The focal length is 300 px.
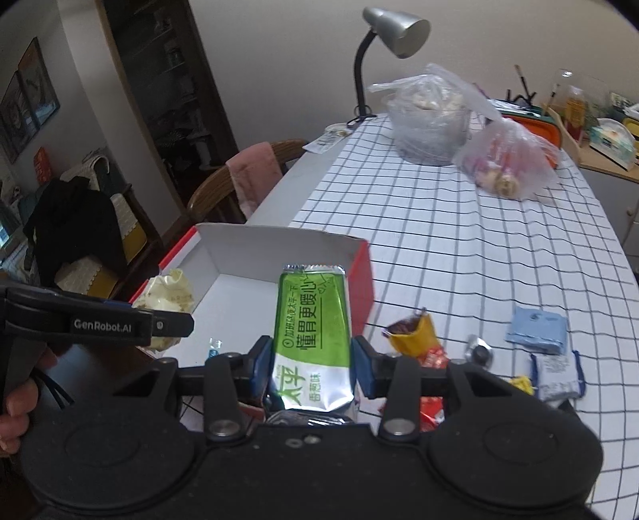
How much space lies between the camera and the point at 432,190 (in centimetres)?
56.2

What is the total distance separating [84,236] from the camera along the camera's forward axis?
1.290 metres

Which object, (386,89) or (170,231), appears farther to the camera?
(170,231)

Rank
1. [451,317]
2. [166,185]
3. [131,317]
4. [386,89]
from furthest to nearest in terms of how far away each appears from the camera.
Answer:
[166,185] > [386,89] > [451,317] > [131,317]

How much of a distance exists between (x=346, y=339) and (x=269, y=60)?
1147mm

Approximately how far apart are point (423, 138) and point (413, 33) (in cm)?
28.6

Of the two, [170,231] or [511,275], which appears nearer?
[511,275]

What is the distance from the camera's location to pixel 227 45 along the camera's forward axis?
89.2cm

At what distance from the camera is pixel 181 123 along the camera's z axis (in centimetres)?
298.1

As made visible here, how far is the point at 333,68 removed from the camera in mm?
872

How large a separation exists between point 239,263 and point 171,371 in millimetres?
397

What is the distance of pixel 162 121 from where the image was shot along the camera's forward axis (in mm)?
3002

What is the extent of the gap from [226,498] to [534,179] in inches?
25.23

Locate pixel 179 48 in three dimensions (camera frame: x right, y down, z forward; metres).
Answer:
(-1.265, -2.115, 2.001)

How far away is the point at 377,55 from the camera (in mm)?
791

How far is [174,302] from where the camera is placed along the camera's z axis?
208mm

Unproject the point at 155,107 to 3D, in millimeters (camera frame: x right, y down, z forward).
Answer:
(-1941, -2016, 2865)

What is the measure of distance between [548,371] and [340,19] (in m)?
1.086

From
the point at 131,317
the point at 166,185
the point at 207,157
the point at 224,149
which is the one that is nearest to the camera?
the point at 131,317

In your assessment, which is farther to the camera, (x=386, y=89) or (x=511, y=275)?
(x=386, y=89)

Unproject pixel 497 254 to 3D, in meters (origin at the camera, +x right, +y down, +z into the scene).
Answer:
(0.291, -0.029, 0.409)

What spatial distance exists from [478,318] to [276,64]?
1.078 meters

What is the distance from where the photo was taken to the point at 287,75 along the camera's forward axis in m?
0.940
